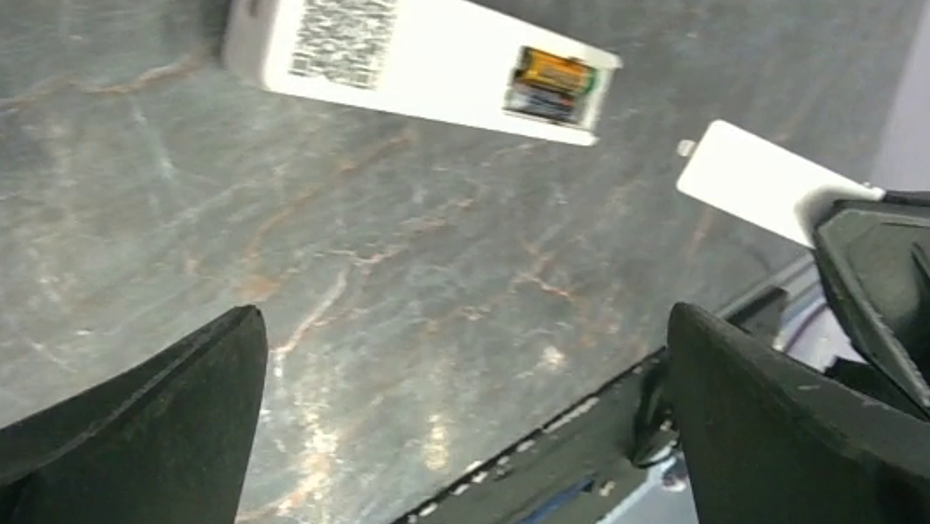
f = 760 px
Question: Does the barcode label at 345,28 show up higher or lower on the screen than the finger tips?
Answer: higher

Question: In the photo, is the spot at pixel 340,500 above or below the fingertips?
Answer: below

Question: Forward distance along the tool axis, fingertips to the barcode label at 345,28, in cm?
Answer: 7.6

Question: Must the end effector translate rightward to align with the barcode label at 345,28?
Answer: no

